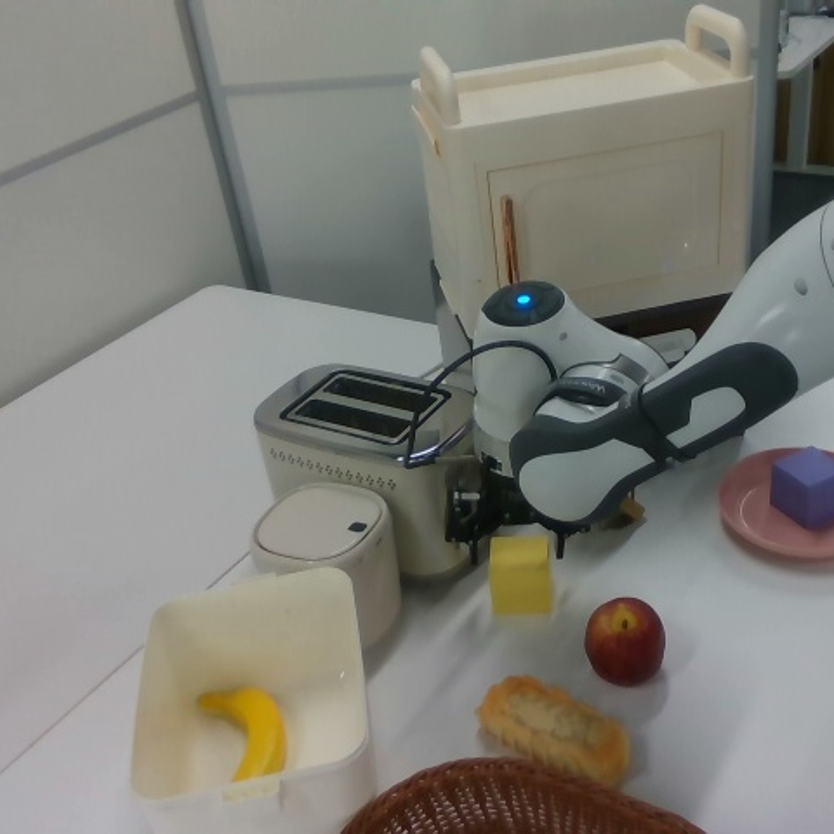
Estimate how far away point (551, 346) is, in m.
0.876
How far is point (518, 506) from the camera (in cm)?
101.7
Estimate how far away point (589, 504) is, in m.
0.824
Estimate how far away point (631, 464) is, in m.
0.792
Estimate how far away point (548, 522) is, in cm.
107.0
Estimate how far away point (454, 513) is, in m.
1.053
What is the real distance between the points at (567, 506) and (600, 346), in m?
0.140
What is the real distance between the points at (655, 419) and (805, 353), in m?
0.115
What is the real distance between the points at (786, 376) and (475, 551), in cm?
47.6
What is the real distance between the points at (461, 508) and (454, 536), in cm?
4.3
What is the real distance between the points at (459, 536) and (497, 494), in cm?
8.9
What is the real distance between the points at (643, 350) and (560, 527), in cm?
26.6
